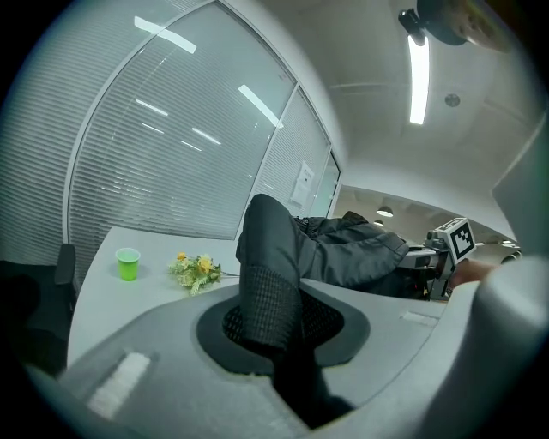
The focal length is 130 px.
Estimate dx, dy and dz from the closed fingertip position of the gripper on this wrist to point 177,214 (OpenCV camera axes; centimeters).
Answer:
(-57.3, -7.3, 53.0)

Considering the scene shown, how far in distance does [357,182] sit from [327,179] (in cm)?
87.3

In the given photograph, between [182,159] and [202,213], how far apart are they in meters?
0.34

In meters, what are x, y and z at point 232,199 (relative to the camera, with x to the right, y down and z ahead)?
(-0.309, -0.134, 0.889)

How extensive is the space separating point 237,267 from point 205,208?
426mm

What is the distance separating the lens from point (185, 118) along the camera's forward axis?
0.51m

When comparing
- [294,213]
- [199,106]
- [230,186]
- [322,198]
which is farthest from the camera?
[322,198]

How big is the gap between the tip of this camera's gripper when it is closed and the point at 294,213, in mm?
1464

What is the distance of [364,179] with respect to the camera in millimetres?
2361

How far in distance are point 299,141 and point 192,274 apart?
1429 mm

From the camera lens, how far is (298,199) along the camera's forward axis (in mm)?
1527

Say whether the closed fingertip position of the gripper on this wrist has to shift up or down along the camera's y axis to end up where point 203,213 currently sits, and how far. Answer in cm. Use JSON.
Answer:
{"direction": "up", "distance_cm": 8.0}

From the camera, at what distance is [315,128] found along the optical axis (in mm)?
1386

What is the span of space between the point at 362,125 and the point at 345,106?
683 mm

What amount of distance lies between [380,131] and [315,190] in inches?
91.18

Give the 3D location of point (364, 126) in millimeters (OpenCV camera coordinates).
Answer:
(1965, -2041, 2183)

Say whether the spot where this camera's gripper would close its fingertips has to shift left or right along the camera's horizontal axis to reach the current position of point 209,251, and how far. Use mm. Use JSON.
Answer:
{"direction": "left", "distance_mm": 365}

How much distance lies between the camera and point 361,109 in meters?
1.79

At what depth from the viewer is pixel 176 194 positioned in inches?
23.82

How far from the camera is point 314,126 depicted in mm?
1365

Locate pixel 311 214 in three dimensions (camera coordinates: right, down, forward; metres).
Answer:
(0.545, -0.052, 1.954)

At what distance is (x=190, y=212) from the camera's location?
690 millimetres

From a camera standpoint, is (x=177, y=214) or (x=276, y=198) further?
(x=276, y=198)

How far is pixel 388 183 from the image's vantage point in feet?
6.75

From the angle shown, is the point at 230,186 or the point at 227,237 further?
the point at 227,237

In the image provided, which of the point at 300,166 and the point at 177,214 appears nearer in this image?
the point at 177,214

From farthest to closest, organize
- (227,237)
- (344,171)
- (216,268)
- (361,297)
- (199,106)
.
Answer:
(344,171), (227,237), (199,106), (216,268), (361,297)
